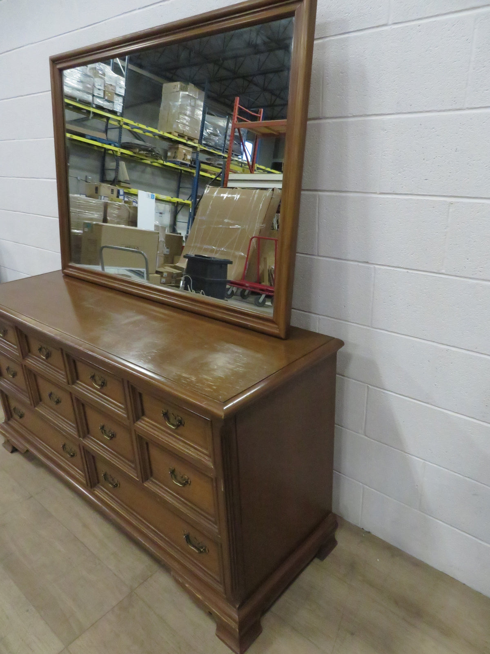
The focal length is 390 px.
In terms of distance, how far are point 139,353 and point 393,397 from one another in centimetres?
74

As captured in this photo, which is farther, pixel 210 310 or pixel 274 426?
pixel 210 310

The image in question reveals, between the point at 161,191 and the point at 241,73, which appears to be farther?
the point at 161,191

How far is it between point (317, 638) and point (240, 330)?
2.74 ft

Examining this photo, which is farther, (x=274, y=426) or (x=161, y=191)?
(x=161, y=191)

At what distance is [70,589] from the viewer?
1132 mm

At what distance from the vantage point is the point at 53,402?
136 cm

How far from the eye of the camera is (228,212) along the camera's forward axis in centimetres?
118

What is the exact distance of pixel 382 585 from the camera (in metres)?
1.14

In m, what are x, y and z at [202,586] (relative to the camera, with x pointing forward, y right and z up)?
(1.02, -0.11, -0.68)

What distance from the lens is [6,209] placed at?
219 cm

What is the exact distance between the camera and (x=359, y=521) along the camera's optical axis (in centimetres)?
134

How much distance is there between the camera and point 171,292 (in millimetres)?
1330

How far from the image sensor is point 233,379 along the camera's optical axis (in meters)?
0.86

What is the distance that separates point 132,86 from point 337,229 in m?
0.88

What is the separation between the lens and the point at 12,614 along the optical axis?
1.06 metres

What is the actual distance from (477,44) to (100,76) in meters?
1.24

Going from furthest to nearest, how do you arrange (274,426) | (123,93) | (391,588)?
(123,93), (391,588), (274,426)

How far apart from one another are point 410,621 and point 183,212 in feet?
4.45

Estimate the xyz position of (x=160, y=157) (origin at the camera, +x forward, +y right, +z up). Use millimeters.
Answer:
(1326, -290, 579)

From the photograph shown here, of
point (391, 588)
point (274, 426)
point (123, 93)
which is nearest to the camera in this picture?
point (274, 426)

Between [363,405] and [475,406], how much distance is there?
1.00 ft

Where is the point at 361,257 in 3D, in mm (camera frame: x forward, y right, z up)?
(1088, 326, 195)
